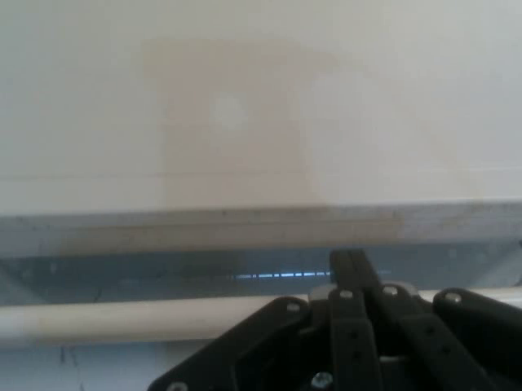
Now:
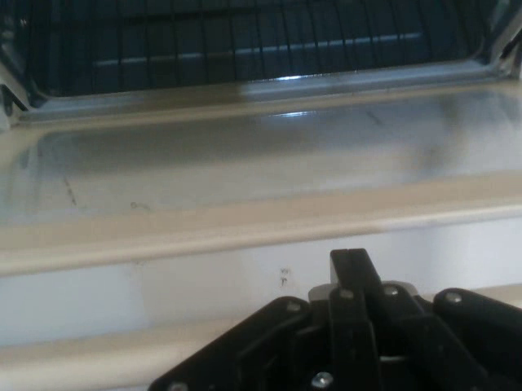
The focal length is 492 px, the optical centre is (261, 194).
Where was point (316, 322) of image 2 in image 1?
on the gripper
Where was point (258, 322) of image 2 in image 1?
on the gripper
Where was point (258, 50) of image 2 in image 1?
[254, 275]
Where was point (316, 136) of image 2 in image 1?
hidden
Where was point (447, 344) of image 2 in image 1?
on the gripper
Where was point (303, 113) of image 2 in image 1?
hidden
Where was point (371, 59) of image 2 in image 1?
hidden
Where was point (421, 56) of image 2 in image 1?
hidden
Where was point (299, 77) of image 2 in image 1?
hidden
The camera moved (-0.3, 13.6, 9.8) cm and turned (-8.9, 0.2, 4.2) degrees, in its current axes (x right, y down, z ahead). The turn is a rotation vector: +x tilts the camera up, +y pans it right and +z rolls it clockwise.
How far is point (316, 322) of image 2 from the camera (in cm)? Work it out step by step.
Same point in image 1: it moves with the camera, so can't triangulate
Depth by eye ≈ 13.0 cm
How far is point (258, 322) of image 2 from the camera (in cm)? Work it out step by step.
Same point in image 1: it moves with the camera, so can't triangulate
Depth by eye ≈ 12.3 cm
